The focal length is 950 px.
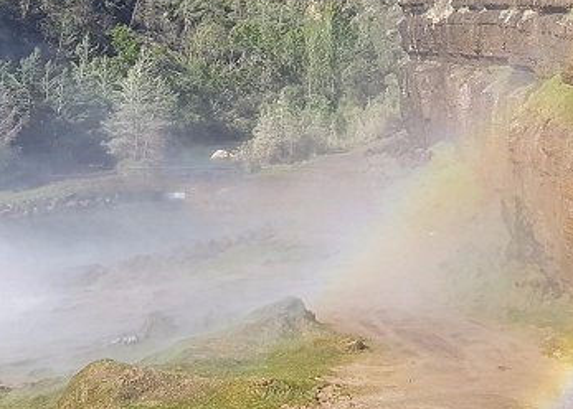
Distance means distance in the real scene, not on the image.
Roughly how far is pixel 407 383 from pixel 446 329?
5.97 metres

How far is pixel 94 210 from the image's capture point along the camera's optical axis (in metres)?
63.4

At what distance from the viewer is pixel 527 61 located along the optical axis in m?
37.6

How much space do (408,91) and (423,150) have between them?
19.8 feet

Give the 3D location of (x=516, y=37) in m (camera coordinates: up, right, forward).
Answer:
(6.98, 9.57, 38.61)

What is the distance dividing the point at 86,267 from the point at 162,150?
3384 cm

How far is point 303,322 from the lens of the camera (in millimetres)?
29243

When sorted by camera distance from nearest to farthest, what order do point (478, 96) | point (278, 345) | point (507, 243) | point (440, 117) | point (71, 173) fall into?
1. point (278, 345)
2. point (507, 243)
3. point (478, 96)
4. point (440, 117)
5. point (71, 173)

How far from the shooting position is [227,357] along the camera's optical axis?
27221 millimetres

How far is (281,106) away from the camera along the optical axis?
76.7 meters

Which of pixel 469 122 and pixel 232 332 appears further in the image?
pixel 469 122

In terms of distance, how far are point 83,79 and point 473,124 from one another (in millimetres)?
45371

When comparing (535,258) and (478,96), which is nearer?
(535,258)

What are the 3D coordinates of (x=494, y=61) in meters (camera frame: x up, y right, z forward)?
(6.54, 9.54, 42.63)

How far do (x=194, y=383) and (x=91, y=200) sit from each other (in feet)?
143

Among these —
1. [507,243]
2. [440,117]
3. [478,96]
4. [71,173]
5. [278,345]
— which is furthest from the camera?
[71,173]

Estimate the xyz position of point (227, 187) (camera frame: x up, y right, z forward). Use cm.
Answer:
(124, -409, 6651)

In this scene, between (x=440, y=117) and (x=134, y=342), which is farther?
(x=440, y=117)

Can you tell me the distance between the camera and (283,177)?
67271mm

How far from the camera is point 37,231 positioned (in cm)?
5786

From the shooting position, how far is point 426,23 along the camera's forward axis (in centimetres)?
5180

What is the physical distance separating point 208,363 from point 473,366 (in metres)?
7.17

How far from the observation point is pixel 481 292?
3255 centimetres
